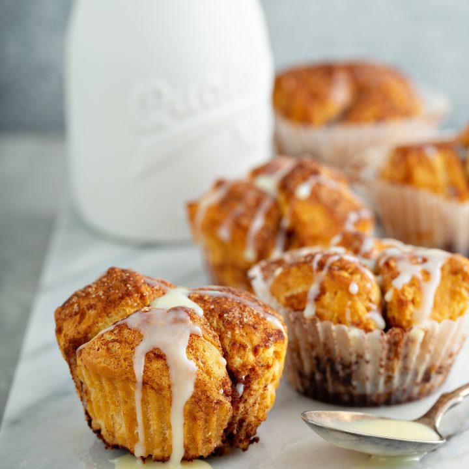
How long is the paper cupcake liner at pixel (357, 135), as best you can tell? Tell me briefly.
Looks like 8.8 cm.
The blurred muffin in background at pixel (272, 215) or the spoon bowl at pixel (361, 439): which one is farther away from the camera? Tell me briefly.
Probably the blurred muffin in background.
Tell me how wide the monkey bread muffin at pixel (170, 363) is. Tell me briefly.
It measures about 6.8 cm.
